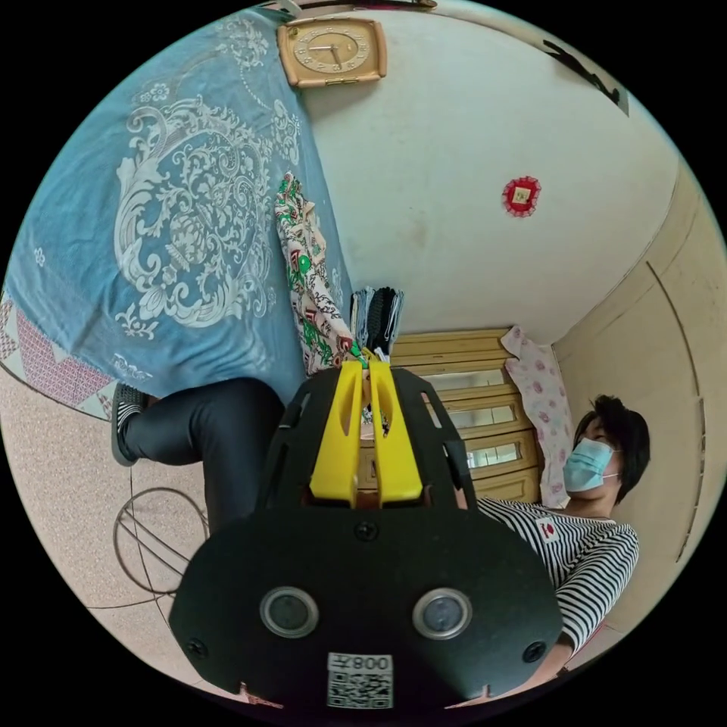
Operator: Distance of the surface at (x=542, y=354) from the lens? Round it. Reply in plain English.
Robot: The surface at (x=542, y=354) sits about 68 in away.
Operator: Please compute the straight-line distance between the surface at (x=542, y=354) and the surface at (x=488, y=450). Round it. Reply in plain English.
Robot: roughly 46 in
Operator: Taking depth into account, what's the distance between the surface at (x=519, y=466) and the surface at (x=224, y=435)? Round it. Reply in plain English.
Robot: About 83 in apart.
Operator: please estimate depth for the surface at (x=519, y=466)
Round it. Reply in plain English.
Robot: Somewhere near 57 in.
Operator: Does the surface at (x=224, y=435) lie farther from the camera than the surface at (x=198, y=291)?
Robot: yes
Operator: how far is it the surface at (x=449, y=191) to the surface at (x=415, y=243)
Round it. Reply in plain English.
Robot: About 14 in, straight-line.
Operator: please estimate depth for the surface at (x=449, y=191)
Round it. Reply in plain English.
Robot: Somewhere near 29 in.
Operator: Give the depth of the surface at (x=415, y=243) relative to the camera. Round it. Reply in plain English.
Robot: It's roughly 42 in from the lens.
